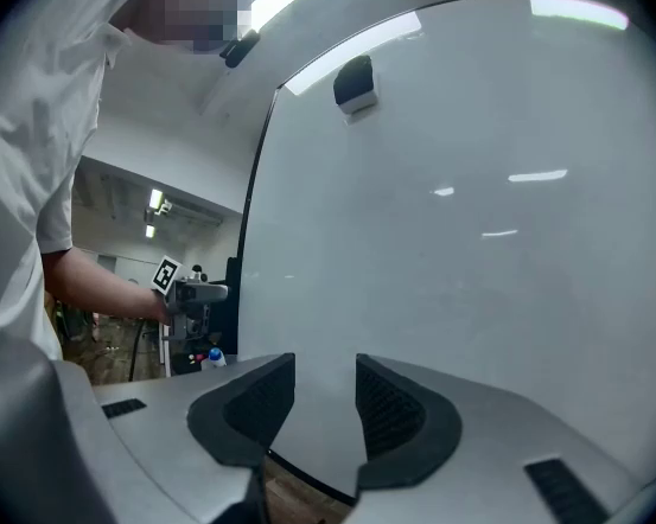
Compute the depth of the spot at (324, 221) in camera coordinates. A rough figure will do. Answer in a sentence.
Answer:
The estimated depth of the spot at (324, 221) from the camera is 8 in.
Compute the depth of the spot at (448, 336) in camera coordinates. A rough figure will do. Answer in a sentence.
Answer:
The estimated depth of the spot at (448, 336) from the camera is 4 in.
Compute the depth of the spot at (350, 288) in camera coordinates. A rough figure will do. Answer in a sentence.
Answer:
The estimated depth of the spot at (350, 288) from the camera is 7 in.
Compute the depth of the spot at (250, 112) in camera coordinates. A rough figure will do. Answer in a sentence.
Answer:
The estimated depth of the spot at (250, 112) from the camera is 72 in.
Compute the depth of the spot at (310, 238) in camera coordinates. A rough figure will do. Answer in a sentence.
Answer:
The estimated depth of the spot at (310, 238) from the camera is 8 in.
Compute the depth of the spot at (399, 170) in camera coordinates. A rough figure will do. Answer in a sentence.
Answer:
The estimated depth of the spot at (399, 170) from the camera is 6 in.
